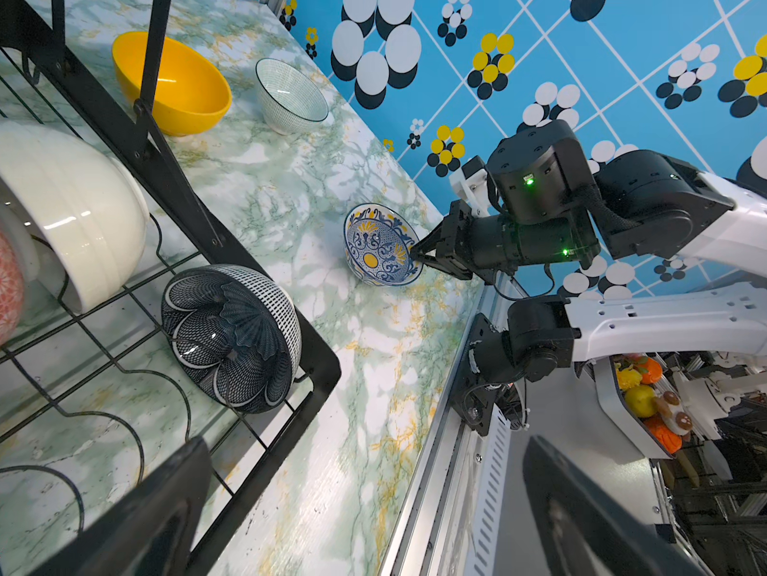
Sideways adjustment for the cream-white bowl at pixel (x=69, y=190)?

Left by 15.7 centimeters

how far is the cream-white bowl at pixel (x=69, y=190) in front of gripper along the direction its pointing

11.0 centimeters

